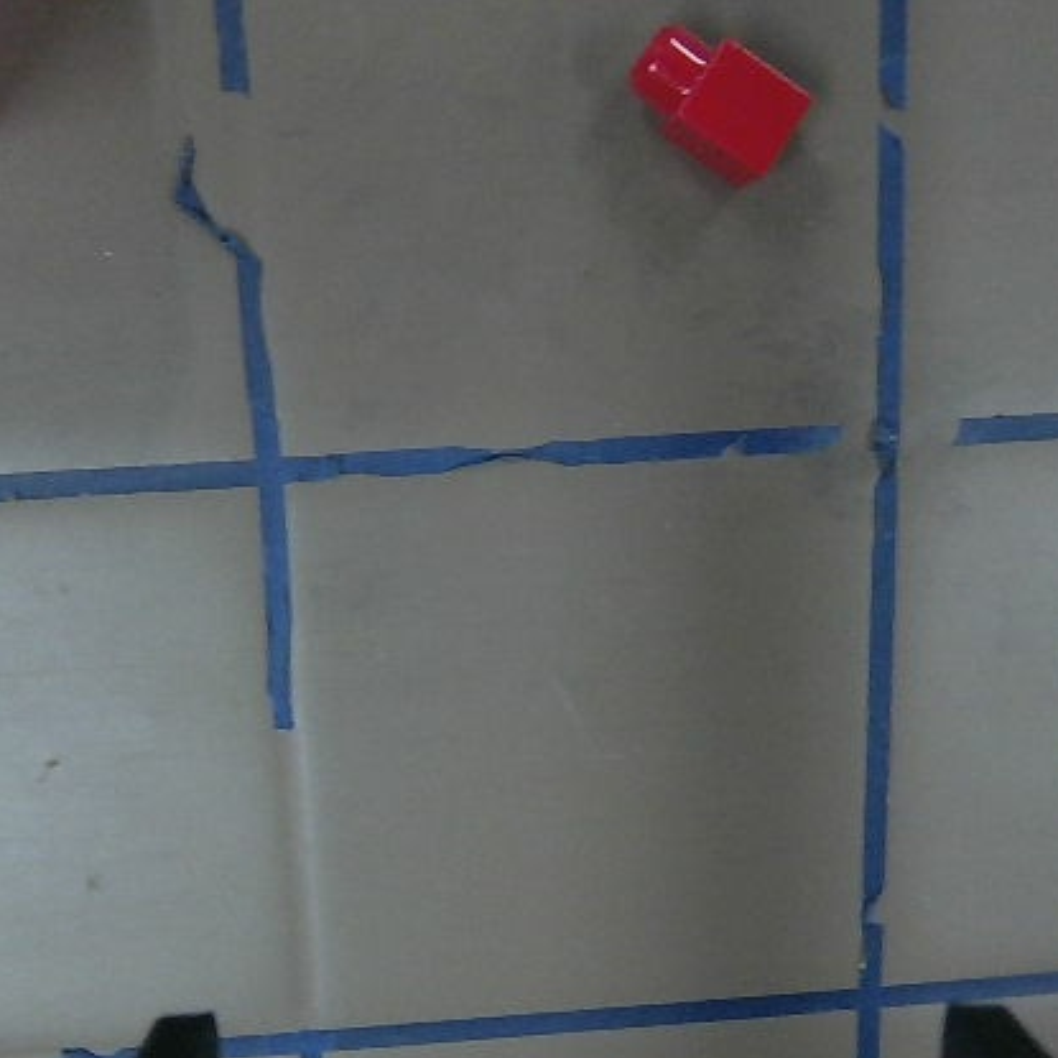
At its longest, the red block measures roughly 5.7 cm.
